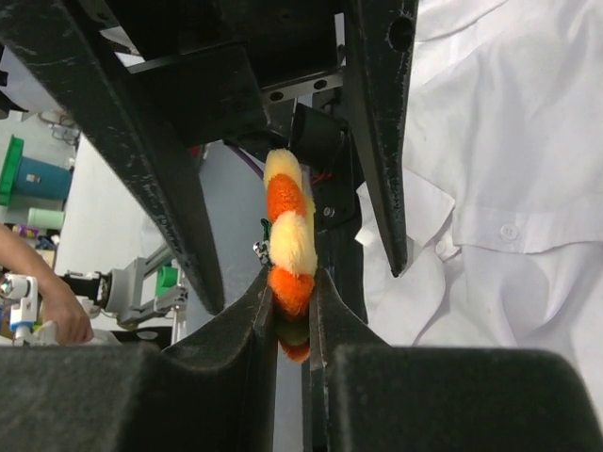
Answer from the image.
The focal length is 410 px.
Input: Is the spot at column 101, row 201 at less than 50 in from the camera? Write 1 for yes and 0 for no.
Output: 0
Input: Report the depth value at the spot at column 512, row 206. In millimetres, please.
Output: about 278 mm
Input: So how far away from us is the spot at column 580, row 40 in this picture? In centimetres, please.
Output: about 26 cm
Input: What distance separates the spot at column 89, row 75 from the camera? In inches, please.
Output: about 4 in
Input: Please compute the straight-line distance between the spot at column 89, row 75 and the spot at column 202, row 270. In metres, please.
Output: about 0.07 m
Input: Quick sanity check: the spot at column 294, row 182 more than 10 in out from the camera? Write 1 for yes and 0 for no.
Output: 0
